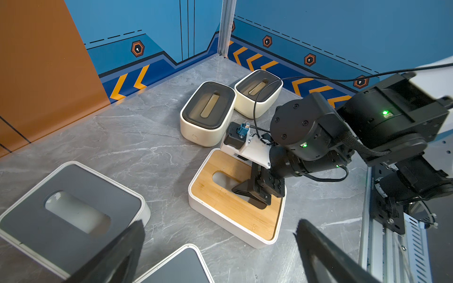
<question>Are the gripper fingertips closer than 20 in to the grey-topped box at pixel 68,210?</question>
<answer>yes</answer>
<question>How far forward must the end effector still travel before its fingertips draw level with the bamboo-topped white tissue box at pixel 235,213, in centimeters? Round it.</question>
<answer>Approximately 14 cm.</answer>
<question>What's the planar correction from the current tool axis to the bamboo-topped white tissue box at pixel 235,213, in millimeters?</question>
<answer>Shift 25 mm to the right and 155 mm down.</answer>
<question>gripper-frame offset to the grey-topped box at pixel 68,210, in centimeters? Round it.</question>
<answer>The fingertips will meet the grey-topped box at pixel 68,210 after a gripper-frame move of 25 cm to the left, 12 cm down and 12 cm forward.</answer>
